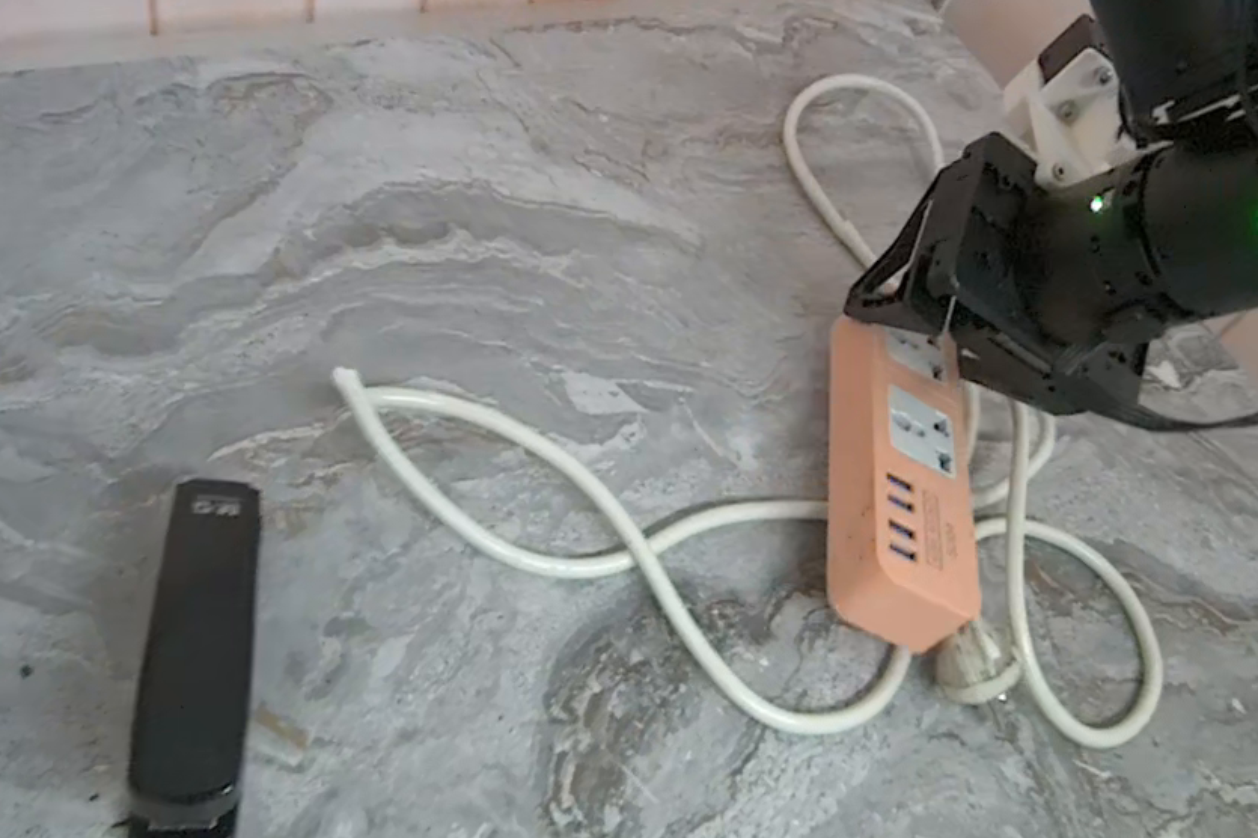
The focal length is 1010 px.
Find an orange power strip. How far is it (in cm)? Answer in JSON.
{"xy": [904, 496], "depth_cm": 38.7}
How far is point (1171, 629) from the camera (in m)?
0.466
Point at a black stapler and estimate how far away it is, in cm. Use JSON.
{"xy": [196, 677], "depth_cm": 27.6}
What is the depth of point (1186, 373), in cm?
57.4
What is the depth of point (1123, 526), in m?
0.491
